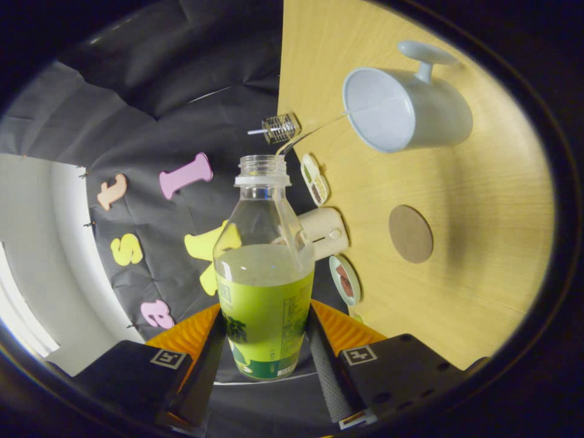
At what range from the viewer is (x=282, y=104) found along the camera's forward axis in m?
0.687

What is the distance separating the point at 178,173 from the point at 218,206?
0.951 ft

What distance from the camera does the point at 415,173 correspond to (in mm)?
226

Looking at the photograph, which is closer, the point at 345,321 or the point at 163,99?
the point at 345,321

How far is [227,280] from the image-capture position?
0.093 metres

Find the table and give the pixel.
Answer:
(480, 292)

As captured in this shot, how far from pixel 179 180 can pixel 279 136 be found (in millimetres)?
534

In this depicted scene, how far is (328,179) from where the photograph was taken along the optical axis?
64.6cm

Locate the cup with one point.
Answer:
(407,109)

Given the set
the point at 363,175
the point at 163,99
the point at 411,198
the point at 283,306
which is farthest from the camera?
the point at 163,99

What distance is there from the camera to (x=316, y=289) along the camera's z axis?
0.815 m

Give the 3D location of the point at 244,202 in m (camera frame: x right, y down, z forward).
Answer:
(-0.026, -0.011, 0.106)

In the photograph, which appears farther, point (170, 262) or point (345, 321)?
point (170, 262)

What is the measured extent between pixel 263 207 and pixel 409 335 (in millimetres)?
113

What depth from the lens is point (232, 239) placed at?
0.323ft

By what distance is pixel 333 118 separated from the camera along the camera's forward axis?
384 millimetres

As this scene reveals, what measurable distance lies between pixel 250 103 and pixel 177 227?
2.561 feet

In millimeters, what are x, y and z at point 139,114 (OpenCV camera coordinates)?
(-786, -663, 646)

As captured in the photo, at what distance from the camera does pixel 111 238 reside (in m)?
0.757

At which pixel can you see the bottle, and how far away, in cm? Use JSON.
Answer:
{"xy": [264, 274], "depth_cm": 9.1}
